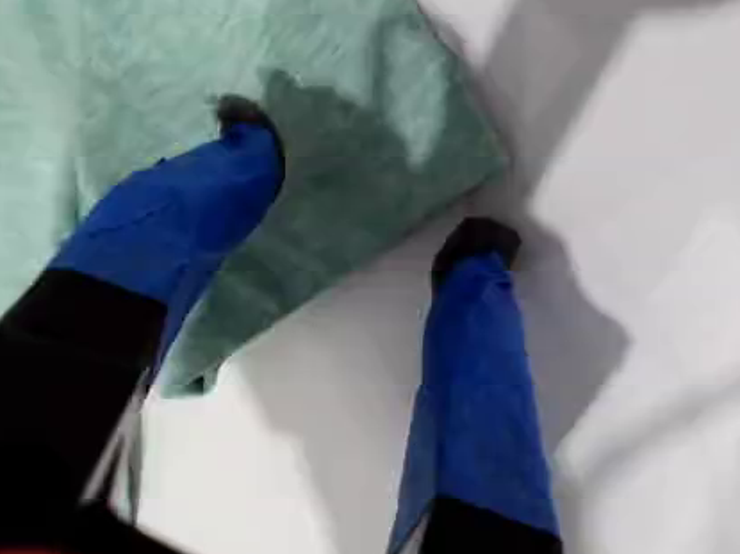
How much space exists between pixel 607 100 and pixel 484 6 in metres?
0.027

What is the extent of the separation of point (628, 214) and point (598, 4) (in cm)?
3.5

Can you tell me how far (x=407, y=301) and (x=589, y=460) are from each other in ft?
0.163

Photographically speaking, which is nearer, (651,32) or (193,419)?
(651,32)

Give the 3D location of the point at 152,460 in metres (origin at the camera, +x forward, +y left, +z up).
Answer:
(0.242, 0.059, -0.050)

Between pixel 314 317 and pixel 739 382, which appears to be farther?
pixel 314 317

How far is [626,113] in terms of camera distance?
144mm

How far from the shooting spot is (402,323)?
186mm

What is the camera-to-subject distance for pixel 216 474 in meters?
0.230

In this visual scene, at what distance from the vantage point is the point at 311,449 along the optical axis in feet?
0.686

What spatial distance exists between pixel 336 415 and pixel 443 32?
0.296 ft

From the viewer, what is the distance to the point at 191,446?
0.232m

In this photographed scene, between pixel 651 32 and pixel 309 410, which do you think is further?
pixel 309 410

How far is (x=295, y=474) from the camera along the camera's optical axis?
21.5 centimetres

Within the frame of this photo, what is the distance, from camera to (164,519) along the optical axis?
0.247 m

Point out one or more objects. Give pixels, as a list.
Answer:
- cloth [56,45]

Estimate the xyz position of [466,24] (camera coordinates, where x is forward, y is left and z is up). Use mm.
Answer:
(155, -17, 44)

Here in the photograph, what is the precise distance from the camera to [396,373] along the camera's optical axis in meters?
0.190
